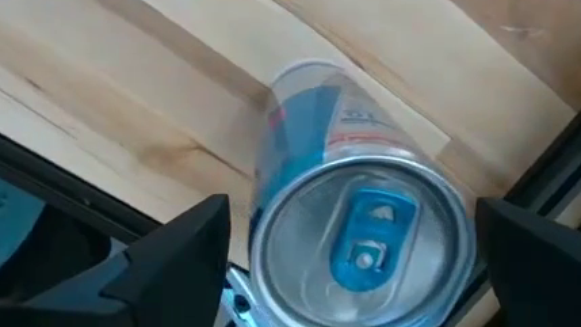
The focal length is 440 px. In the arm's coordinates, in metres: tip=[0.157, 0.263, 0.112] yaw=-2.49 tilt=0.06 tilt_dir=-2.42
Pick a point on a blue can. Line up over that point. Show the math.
Blue can: at (354, 231)
Spot straight below the gripper: (364, 213)
Gap right in the picture ≈ -0.004 m
Gap up in the picture ≈ 0.000 m
Picture right, in the arm's axes = (cos(yaw), sin(yaw)) = (cos(-2.49), sin(-2.49)) = (-0.795, -0.606)
Picture up, in the arm's axes = (-sin(yaw), cos(yaw)) = (0.606, -0.795)
Move = gap right × picture right + gap up × picture up = -0.004 × (-0.795, -0.606) + 0.000 × (0.606, -0.795) = (0.003, 0.002) m
Target = tip + move = (0.157, 0.263) + (0.003, 0.002) = (0.160, 0.265) m
Length of the move = √(0.003² + 0.002²) = 0.004 m
Lined up already (within 0.02 m)? 0.004 < 0.02, so yes
